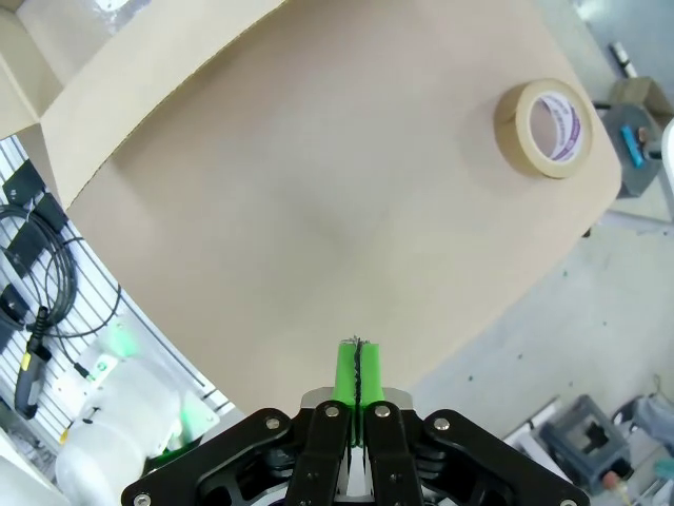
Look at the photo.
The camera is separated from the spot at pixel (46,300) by 20.3 inches.
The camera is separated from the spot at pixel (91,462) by 12.8 inches.
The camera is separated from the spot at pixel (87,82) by 9.0 inches.
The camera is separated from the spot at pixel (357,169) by 15.3 inches.
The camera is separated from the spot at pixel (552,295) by 60.3 inches.
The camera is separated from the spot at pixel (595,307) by 62.2 inches.
